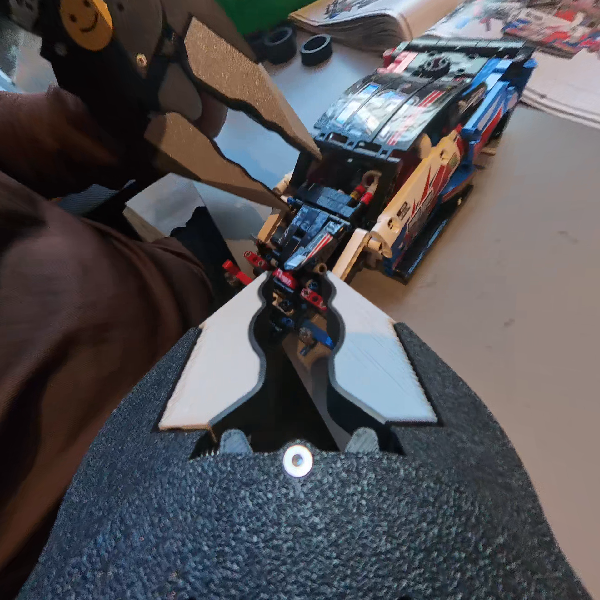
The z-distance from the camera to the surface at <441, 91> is 16.4 cm.
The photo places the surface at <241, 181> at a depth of 17.3 cm.
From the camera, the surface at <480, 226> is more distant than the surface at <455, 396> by 12.2 cm.
